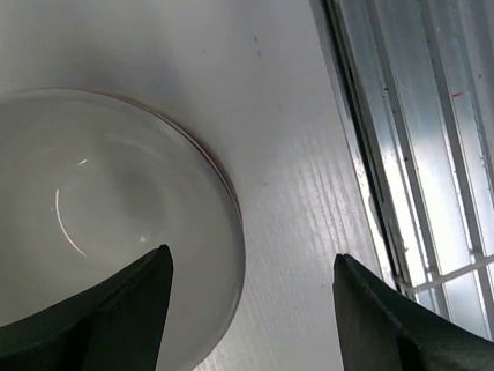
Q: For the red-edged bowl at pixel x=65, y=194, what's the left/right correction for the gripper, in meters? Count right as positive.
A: -0.101
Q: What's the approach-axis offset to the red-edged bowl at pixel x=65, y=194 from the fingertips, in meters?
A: 0.072
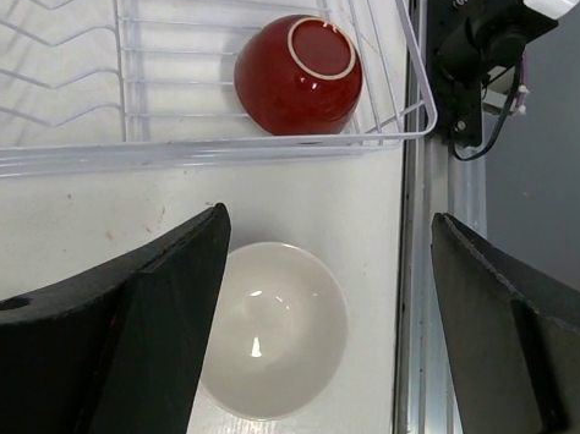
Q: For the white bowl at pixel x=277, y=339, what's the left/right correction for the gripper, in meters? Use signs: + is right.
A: -0.052
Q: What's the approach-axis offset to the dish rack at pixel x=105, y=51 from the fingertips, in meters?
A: 0.249
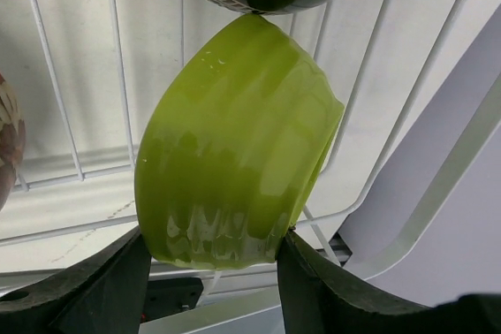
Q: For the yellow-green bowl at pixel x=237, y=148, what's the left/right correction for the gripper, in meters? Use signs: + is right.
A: +0.009
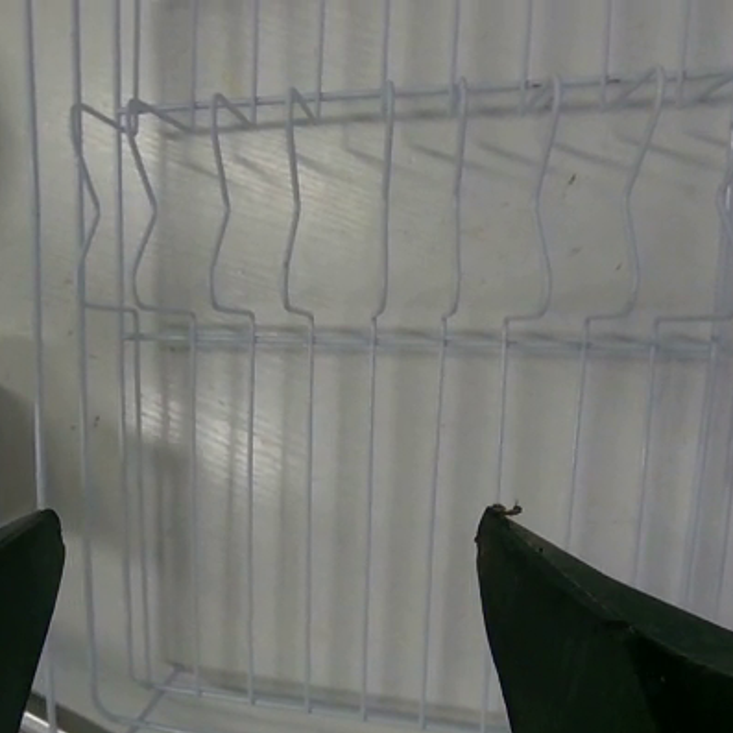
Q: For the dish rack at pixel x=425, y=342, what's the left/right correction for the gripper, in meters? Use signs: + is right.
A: +0.069
